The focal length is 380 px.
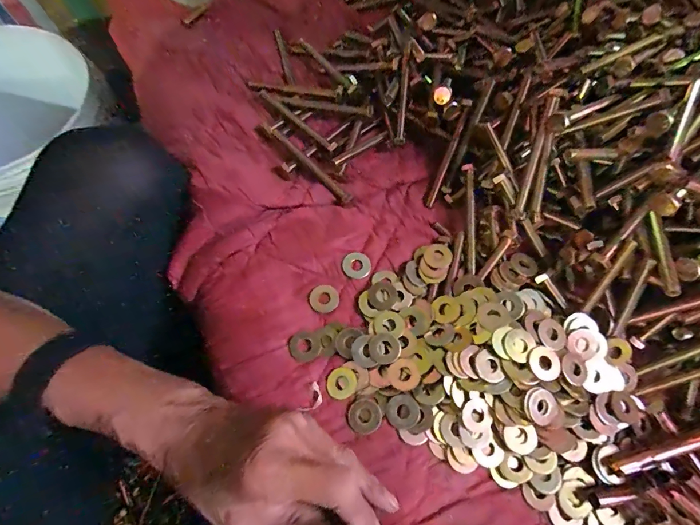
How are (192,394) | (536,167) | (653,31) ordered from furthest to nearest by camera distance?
(653,31), (536,167), (192,394)

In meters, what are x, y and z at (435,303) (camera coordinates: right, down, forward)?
(0.072, 0.034, 0.315)

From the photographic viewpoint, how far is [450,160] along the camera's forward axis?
0.37 meters

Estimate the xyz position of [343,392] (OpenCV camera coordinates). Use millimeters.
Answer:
(-5, 100, 290)

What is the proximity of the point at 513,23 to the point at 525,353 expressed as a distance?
0.39 m

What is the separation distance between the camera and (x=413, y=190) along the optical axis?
0.37 m

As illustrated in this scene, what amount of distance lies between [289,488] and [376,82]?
0.36 m

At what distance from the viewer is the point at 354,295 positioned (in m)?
0.32

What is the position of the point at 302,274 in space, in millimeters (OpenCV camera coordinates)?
(-41, 10, 329)

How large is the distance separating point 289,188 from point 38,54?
65.2 centimetres

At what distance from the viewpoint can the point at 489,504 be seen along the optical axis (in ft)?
0.88

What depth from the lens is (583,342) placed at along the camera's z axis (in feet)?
0.96

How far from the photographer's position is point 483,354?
0.930ft

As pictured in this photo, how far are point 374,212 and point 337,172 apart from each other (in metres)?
0.05

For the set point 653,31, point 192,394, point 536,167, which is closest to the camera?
point 192,394

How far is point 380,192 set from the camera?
14.41 inches

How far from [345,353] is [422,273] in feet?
0.32

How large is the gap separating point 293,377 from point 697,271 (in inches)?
12.09

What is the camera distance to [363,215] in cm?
35.2

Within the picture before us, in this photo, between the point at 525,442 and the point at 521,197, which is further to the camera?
the point at 521,197

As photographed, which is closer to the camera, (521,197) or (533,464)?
(533,464)

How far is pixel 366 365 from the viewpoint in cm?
29.7
